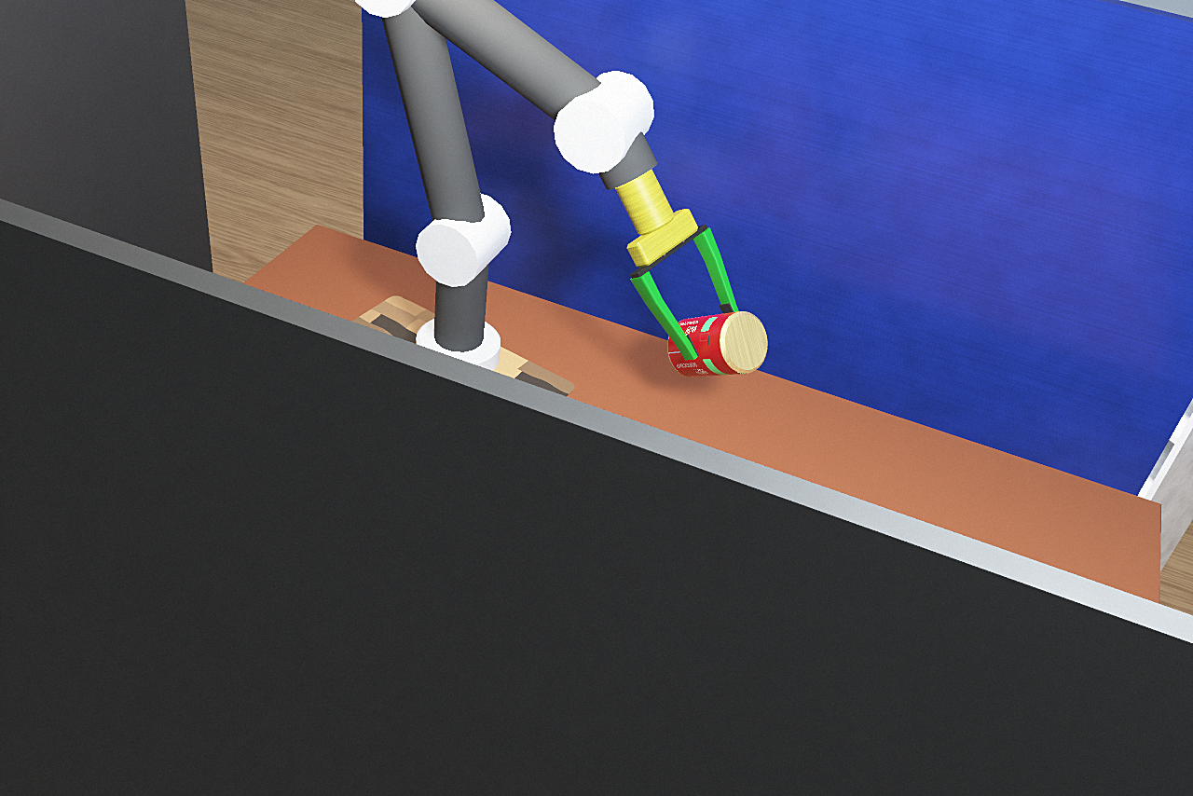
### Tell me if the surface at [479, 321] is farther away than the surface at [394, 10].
yes

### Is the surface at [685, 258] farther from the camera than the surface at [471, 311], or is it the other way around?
the surface at [685, 258]

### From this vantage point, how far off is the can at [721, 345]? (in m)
around 1.37 metres

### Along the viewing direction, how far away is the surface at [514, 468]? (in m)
around 0.69 metres

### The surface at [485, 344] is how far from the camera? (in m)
around 1.58 metres

